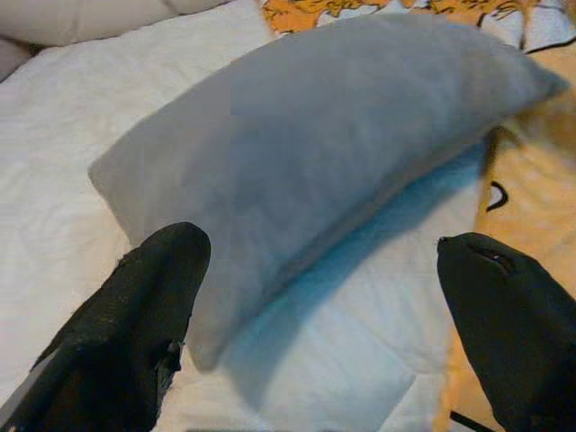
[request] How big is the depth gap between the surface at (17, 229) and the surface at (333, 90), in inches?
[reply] Approximately 7.7 inches.
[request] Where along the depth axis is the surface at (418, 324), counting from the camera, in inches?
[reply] Looks like 11.8 inches.
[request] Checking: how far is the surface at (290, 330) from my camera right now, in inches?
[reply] Roughly 12.1 inches from the viewpoint.
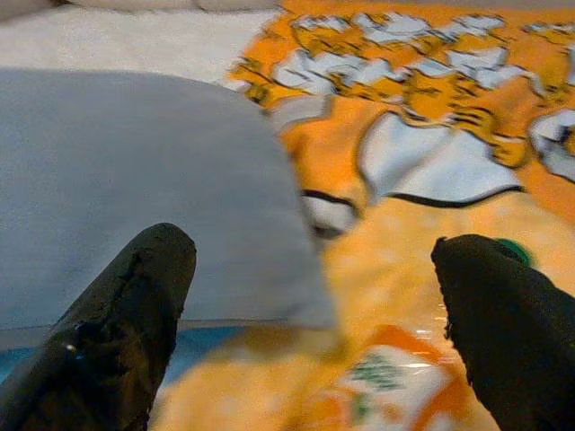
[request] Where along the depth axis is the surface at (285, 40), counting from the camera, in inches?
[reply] Looks like 28.5 inches.
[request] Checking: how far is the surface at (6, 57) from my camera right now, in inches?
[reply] Roughly 29.5 inches from the viewpoint.
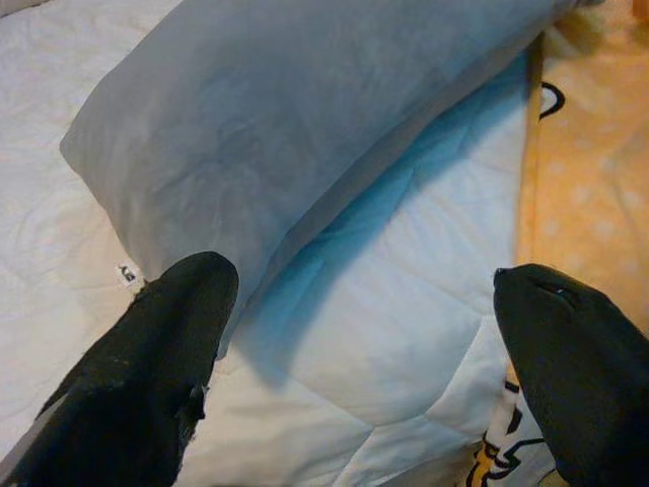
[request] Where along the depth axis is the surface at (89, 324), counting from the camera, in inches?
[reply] Looks like 13.7 inches.
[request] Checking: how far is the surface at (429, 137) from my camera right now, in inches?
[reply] Roughly 13.5 inches from the viewpoint.
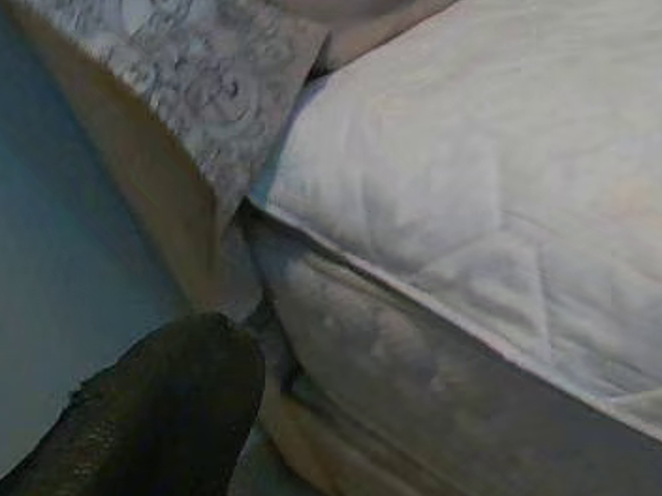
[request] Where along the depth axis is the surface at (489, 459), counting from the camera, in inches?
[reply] Looks like 23.3 inches.
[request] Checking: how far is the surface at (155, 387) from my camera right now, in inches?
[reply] Roughly 3.1 inches from the viewpoint.
